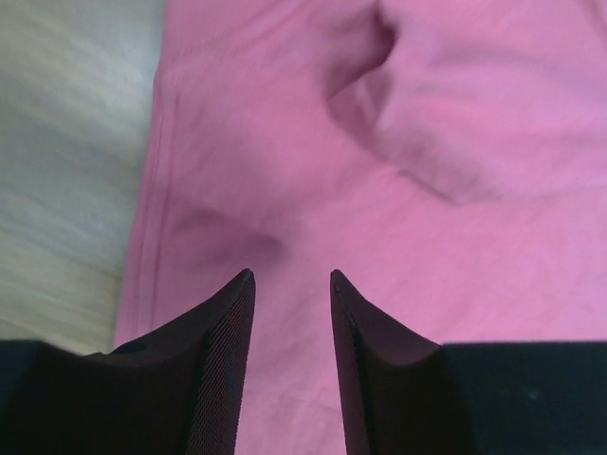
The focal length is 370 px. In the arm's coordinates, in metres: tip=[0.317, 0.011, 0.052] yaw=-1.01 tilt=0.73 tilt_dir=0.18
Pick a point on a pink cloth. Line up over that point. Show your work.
Pink cloth: at (429, 161)
Where the gripper would land: (269, 256)
Offset right in the image ~ 0.088 m
Offset up in the image ~ 0.045 m
Image right, in the arm's axes = (cos(yaw), sin(yaw)) = (cos(-1.01), sin(-1.01)) = (0.532, -0.847)
Image up, in the arm's axes = (-sin(yaw), cos(yaw)) = (0.847, 0.532)
Move = offset right * image right + offset up * image up = 0.088 * (0.532, -0.847) + 0.045 * (0.847, 0.532) = (0.085, -0.051) m
Target = tip + move = (0.317, 0.011) + (0.085, -0.051) = (0.402, -0.040) m
Distance to move = sqrt(0.085**2 + (-0.051)**2) = 0.099 m
Lined up already (within 0.02 m)? 0.099 >= 0.02, so no
